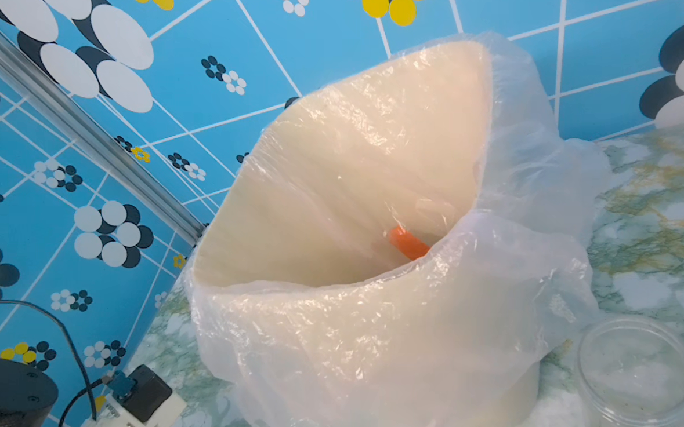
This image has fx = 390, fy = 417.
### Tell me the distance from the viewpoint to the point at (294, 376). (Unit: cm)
about 20.2 centimetres

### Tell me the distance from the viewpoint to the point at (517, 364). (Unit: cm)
about 18.6 centimetres

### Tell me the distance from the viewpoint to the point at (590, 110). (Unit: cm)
about 50.6 centimetres

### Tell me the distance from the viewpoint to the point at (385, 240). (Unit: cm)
about 41.1 centimetres

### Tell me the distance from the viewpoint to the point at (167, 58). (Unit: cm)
about 62.9 centimetres

